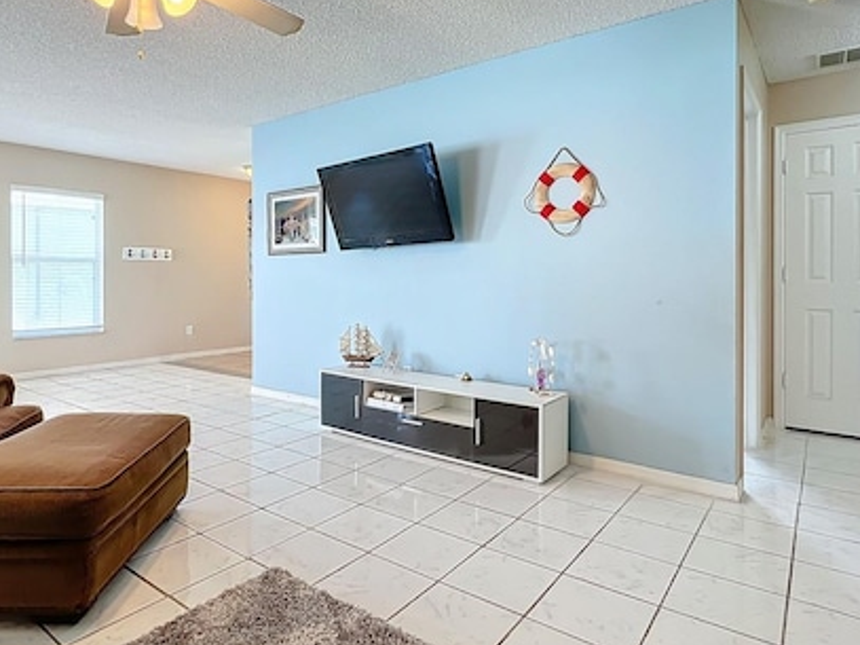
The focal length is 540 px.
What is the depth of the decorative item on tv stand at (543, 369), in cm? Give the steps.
Edge pixels: (541, 337), (541, 394)
True span ≈ 32.3 cm
Span in pixels = 394 - 337 = 57 px
Depth = focal length * true span / span in pixels = 540 * 32.3 / 57 = 306.0 cm
